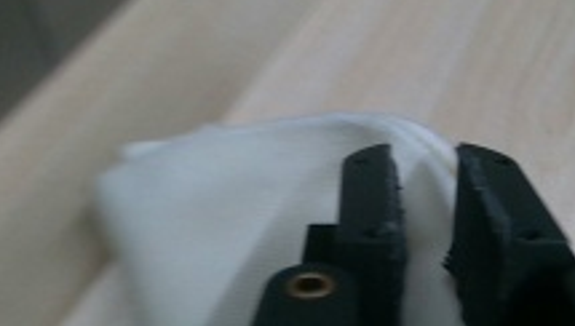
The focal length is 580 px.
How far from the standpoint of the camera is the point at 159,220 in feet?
0.405

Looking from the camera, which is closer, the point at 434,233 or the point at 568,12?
the point at 434,233

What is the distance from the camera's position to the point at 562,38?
0.607 feet

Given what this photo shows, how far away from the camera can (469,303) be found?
88 mm

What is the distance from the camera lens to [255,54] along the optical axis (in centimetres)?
17.6

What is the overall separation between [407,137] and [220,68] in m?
0.067

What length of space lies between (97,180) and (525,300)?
0.356ft

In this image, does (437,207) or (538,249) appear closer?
(538,249)

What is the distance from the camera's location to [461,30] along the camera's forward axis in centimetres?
18.5

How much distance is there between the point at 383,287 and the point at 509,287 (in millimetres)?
17

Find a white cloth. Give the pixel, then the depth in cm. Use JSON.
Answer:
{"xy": [236, 223], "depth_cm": 12.3}

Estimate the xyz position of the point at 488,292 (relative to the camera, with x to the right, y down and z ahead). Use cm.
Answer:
(2.8, 1.8, 7.9)

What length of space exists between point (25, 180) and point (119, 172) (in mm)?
34

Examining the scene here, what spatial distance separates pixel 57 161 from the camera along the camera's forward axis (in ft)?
0.513

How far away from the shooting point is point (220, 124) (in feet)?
0.538

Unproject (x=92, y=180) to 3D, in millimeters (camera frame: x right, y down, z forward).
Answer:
(-48, 4, 154)

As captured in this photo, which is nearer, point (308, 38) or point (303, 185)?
point (303, 185)

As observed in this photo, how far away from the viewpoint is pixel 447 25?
18.6cm
